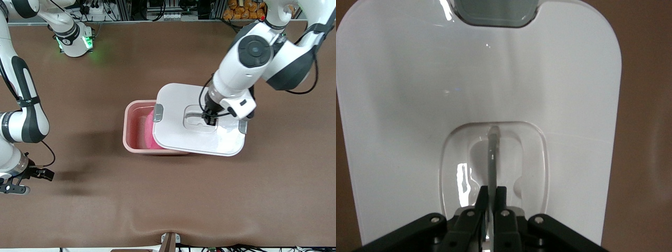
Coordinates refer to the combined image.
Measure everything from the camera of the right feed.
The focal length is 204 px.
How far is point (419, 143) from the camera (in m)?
0.17
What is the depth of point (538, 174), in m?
0.19
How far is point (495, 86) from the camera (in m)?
0.17
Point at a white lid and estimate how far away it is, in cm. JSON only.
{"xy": [494, 74], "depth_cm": 16.5}
